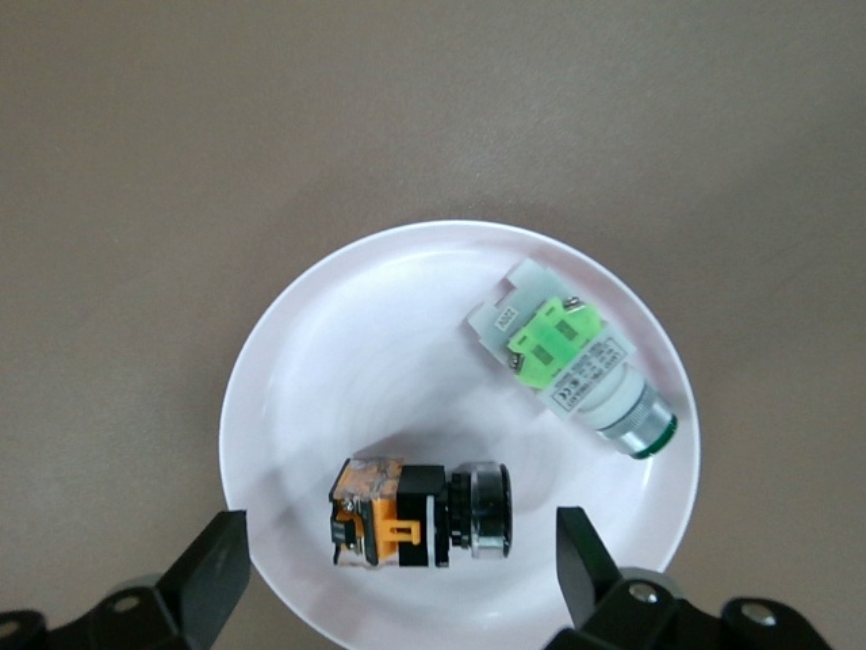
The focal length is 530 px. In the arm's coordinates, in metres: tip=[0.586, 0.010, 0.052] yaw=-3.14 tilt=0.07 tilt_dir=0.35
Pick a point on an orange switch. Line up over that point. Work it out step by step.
Orange switch: at (421, 513)
Where the gripper would land: (410, 478)
Gap right in the image ≈ 0.004 m
Gap up in the image ≈ -0.011 m
Image right, in the arm's axes = (cos(yaw), sin(yaw)) = (cos(-3.14), sin(-3.14)) = (-1.000, -0.002)
Image up, in the arm's axes = (-sin(yaw), cos(yaw)) = (0.002, -1.000)
Move = gap right * image right + gap up * image up = 0.004 * (-1.000, -0.002) + (-0.011) * (0.002, -1.000) = (-0.004, 0.011) m
New position = tip + move = (0.586, 0.010) + (-0.004, 0.011) = (0.582, 0.021) m
Length of the move = sqrt((-0.004)^2 + 0.011^2) = 0.012 m
Lined up to begin with (within 0.02 m)? 0.012 < 0.02, so yes
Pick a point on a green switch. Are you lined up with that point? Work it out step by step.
Green switch: at (575, 359)
Where the gripper would land: (410, 478)
Gap right in the image ≈ 0.058 m
Gap up in the image ≈ 0.045 m
Image right, in the arm's axes = (cos(yaw), sin(yaw)) = (cos(-3.14), sin(-3.14)) = (-1.000, -0.002)
Image up, in the arm's axes = (-sin(yaw), cos(yaw)) = (0.002, -1.000)
Move = gap right * image right + gap up * image up = 0.058 * (-1.000, -0.002) + 0.045 * (0.002, -1.000) = (-0.058, -0.045) m
New position = tip + move = (0.586, 0.010) + (-0.058, -0.045) = (0.528, -0.035) m
Length of the move = sqrt((-0.058)^2 + (-0.045)^2) = 0.073 m
Lined up (within 0.02 m)? 0.073 >= 0.02, so no
